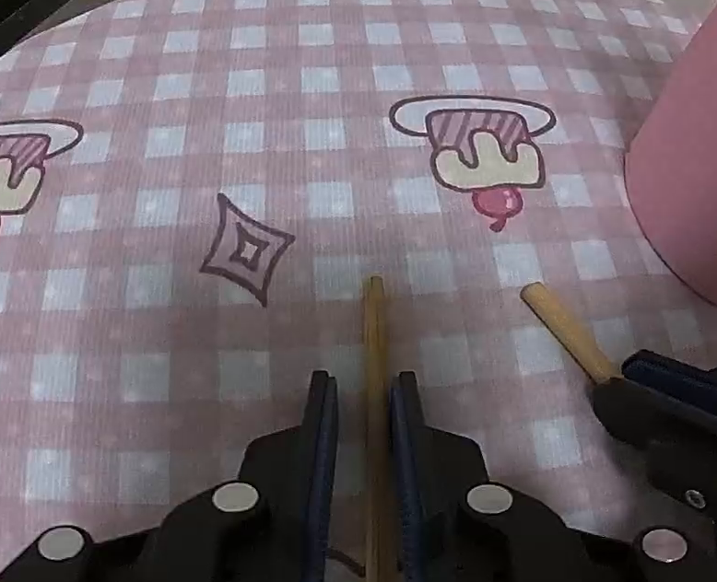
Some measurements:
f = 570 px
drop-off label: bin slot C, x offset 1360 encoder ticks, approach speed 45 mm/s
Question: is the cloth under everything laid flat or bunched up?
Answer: laid flat

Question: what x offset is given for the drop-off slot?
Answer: The x offset for slot C is 1360 encoder ticks.

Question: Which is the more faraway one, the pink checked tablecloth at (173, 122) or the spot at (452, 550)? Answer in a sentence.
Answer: The pink checked tablecloth at (173, 122) is further.

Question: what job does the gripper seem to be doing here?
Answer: It seems to be picking up or handling thin wooden sticks on the table.

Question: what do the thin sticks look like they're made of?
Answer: They look like they're made of wood or bamboo.

